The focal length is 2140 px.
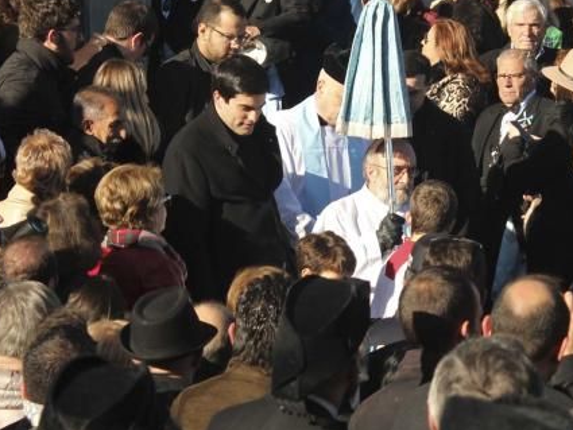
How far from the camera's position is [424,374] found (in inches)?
250

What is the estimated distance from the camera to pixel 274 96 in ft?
36.8

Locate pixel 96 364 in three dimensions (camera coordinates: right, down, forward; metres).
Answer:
(-0.44, 0.35, 5.03)

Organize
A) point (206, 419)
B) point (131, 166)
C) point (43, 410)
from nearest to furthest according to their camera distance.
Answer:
point (43, 410) → point (206, 419) → point (131, 166)

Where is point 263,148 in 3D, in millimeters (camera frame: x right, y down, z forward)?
(-104, -299, 9712)

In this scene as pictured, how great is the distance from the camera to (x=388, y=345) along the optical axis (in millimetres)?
7176

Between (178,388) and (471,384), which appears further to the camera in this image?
(178,388)

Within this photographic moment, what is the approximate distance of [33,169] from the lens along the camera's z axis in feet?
28.3

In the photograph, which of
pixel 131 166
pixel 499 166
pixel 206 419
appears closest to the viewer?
pixel 206 419

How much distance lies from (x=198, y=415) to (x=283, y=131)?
416 centimetres

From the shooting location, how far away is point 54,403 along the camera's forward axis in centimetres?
494

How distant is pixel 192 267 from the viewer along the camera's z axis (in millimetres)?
9416

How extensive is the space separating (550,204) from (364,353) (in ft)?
9.13

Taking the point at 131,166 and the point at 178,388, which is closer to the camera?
the point at 178,388

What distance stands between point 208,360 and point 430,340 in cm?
124

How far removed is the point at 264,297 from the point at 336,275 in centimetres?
148

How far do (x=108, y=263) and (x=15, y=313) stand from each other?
5.86 feet

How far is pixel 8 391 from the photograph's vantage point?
20.5 ft

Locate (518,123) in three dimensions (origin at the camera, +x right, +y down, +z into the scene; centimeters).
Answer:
(113, -45, 1038)

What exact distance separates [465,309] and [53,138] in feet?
9.09

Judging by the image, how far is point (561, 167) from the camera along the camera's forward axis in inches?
393

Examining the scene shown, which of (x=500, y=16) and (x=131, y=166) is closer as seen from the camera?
(x=131, y=166)

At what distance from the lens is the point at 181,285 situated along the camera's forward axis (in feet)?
26.6
